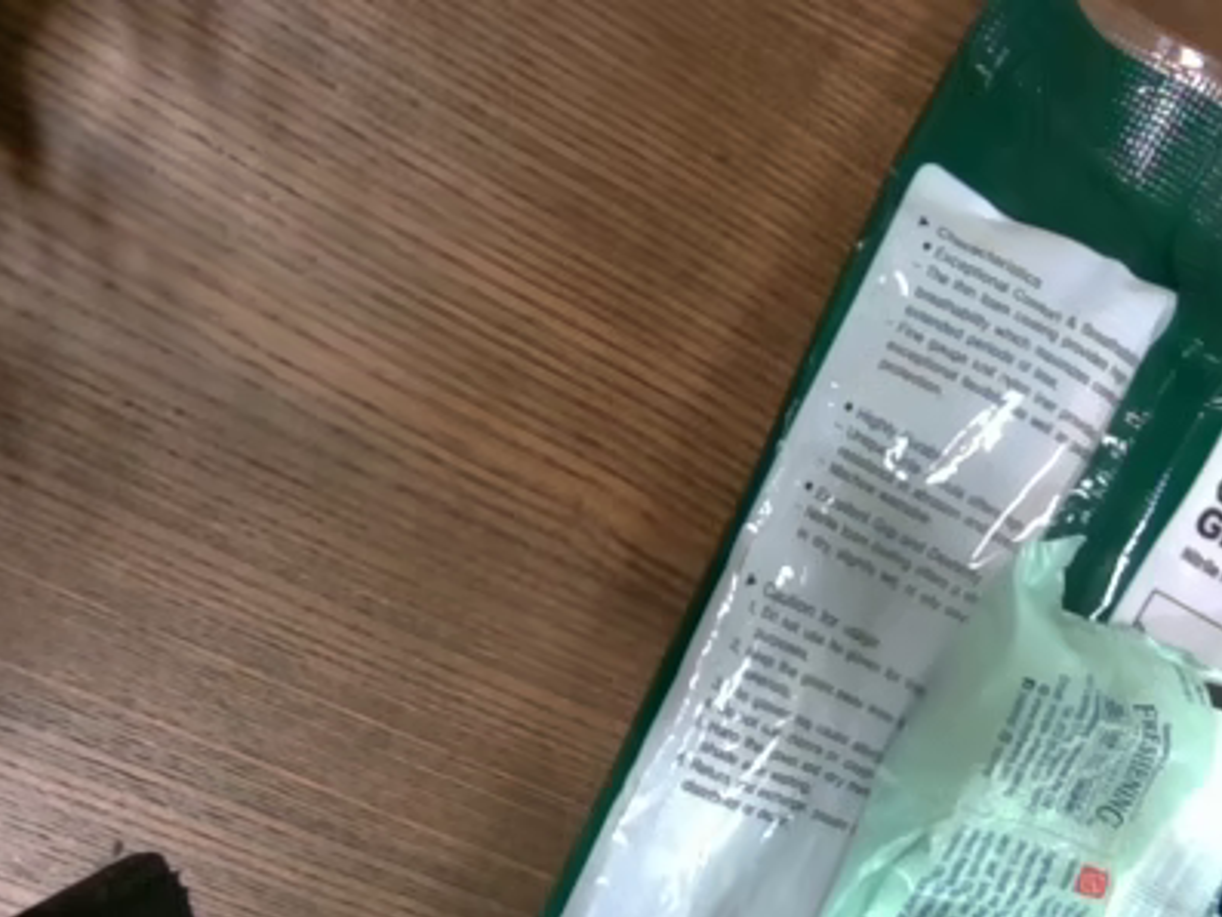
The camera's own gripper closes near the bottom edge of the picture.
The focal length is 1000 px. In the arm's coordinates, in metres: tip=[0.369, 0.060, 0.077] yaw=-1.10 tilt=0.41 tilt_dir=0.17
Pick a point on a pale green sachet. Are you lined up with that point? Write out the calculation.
Pale green sachet: pixel (1097, 767)
Where the gripper would land: (647, 709)
Error right in the image ≈ 0.065 m
Error up in the image ≈ 0.000 m
Image right, in the arm's axes = (cos(yaw), sin(yaw)) = (cos(-1.10), sin(-1.10)) = (0.454, -0.891)
Image up, in the arm's axes = (-sin(yaw), cos(yaw)) = (0.891, 0.454)
Move = error right * image right + error up * image up = 0.065 * (0.454, -0.891) + 0.000 * (0.891, 0.454) = (0.030, -0.058) m
New position = tip + move = (0.369, 0.060) + (0.030, -0.058) = (0.399, 0.002) m
Distance to move = sqrt(0.030^2 + (-0.058)^2) = 0.065 m
Lined up (within 0.02 m)? 0.065 >= 0.02, so no
